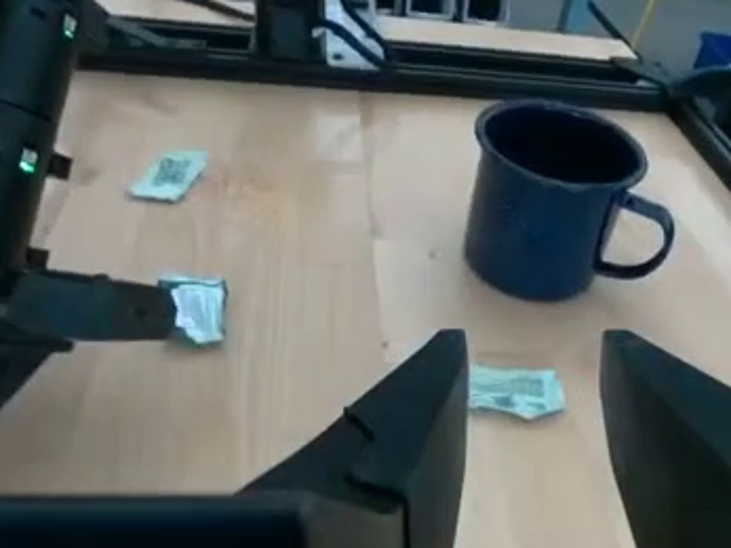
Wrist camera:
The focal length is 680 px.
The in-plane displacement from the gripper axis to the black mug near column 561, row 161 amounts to 2 inches right and 2 inches down.
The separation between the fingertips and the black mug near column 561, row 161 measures 14 inches.
